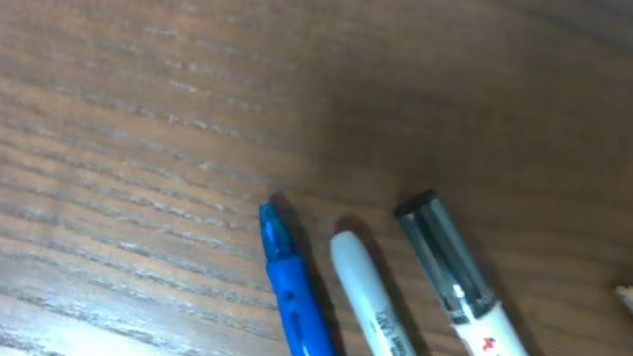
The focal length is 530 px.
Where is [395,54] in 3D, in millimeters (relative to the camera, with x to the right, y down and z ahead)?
(24, -37, 165)

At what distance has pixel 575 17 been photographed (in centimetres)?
16.8

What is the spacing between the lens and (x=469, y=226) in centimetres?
16.3

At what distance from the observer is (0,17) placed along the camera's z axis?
16.0cm

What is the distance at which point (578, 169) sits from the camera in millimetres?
166

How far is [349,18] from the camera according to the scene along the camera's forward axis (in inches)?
6.48

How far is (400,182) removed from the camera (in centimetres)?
16.3

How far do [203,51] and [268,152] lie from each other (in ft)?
0.117

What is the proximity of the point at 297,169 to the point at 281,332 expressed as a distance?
0.050 metres

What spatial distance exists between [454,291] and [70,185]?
11.7cm

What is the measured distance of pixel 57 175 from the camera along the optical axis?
6.25 inches

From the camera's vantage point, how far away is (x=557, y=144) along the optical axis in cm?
16.6

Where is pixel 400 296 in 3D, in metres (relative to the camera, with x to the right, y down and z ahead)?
(0.026, 0.037, 0.161)

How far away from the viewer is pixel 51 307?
0.157 meters

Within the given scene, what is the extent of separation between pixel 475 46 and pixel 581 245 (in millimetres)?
71

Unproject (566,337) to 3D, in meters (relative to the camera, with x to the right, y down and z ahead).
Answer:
(0.080, 0.051, 0.163)

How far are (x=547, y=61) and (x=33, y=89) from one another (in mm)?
156

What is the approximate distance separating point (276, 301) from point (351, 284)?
23 mm
